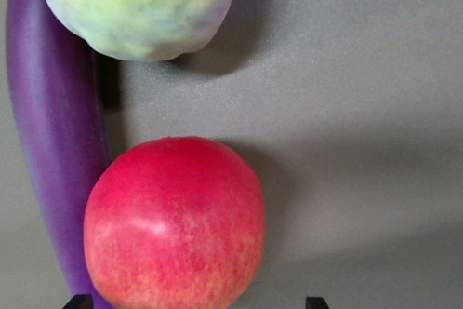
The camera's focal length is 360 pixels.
Q1. A cursor meant for the eggplant was placed on the apple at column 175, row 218 by mistake. Which direction, as seen in this photo, corrects it: left or right?
A: right
B: left
A1. B

Q2. If the wrist camera were rolled a half turn about its viewing axis before the shot, which side of the apple would the eggplant appear on, left or right?
A: left
B: right
A2. B

Q3. A graduated filter darkens the photo progressively toward its top edge. Which of the apple or the eggplant gets darkened more?
A: the eggplant
B: the apple
A3. A

